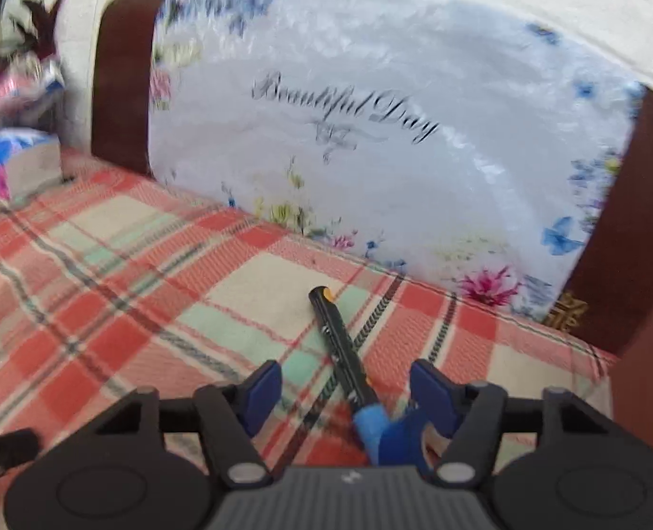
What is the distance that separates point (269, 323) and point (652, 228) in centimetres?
31.5

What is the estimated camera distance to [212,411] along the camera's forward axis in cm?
7.9

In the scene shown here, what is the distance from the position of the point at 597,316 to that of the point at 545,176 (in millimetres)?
142

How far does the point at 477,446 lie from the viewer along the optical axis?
0.061 meters

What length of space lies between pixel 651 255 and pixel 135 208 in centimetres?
48.3

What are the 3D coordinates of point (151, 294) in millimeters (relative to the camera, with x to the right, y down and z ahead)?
(-122, 19, 226)

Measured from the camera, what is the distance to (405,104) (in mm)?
252

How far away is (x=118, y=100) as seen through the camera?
1.218 ft

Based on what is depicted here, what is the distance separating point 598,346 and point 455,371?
18.5 cm

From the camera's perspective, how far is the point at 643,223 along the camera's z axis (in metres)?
0.203

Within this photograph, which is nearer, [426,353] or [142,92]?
[426,353]

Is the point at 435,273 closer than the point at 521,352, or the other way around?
the point at 521,352

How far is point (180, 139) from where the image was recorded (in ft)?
1.160

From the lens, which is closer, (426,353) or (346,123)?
(426,353)

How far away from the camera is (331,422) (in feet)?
0.564

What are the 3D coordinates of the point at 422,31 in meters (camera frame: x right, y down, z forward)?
(0.069, -0.180, 0.221)

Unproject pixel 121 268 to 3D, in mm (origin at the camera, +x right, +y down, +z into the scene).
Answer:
(-159, 0, 241)

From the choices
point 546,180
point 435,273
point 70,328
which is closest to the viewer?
point 70,328

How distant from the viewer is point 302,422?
6.66 inches

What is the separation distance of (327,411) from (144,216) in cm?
25.1

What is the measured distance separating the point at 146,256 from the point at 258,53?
200 millimetres

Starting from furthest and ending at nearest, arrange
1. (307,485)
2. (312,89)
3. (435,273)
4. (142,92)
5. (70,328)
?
(142,92)
(435,273)
(312,89)
(70,328)
(307,485)

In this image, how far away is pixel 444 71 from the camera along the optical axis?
0.751 feet
